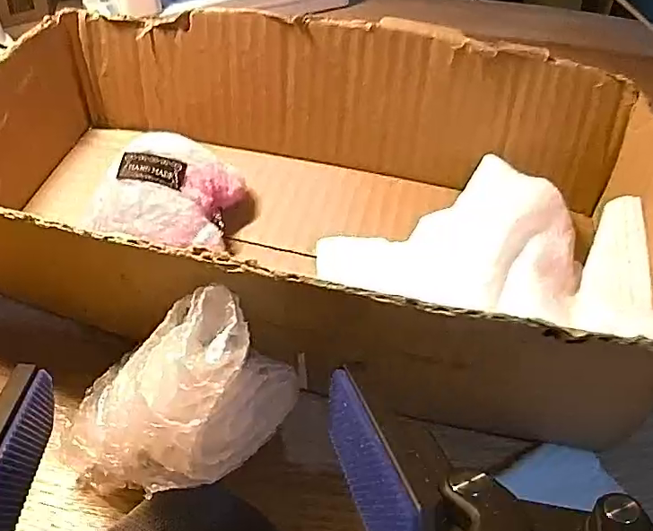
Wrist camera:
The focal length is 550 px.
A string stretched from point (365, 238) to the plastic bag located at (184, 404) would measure 115 mm.
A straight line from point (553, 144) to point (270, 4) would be 229 mm long.
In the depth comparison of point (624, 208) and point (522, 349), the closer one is point (522, 349).
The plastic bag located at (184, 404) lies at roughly 110 mm from the camera.
